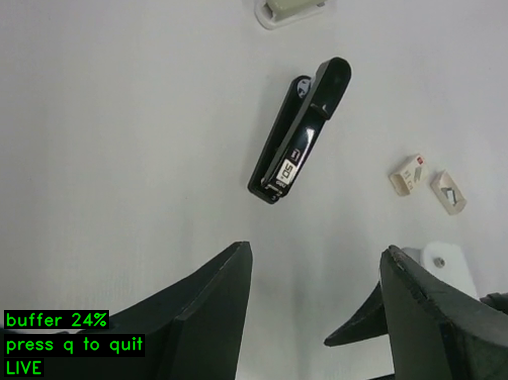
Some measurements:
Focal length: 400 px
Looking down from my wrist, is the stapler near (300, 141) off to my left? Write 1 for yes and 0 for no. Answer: 1
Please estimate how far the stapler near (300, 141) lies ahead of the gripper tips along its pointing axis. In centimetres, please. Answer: about 19.2 centimeters
